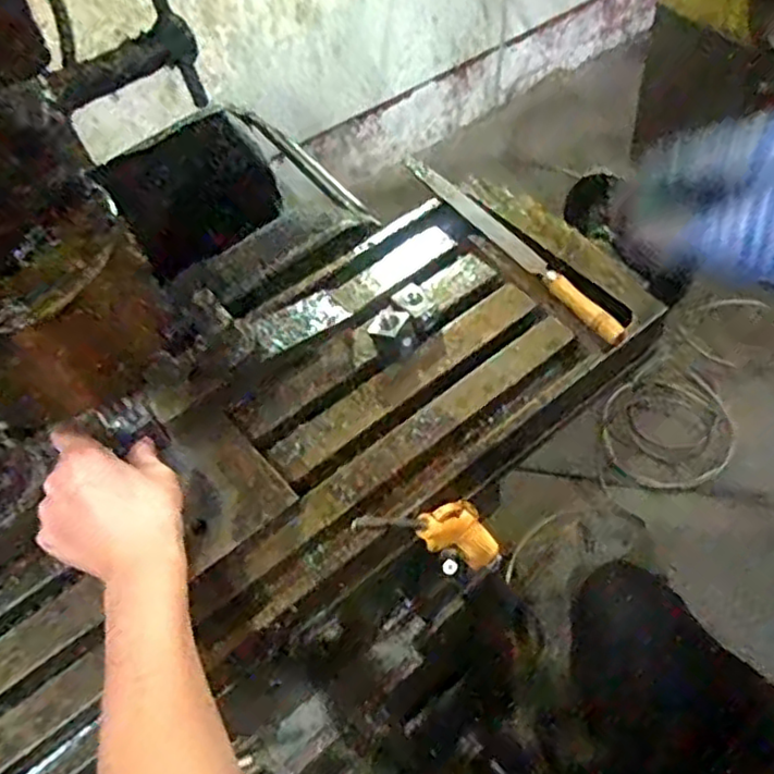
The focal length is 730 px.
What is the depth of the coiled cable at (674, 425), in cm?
152.7
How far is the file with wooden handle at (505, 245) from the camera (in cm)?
65.2
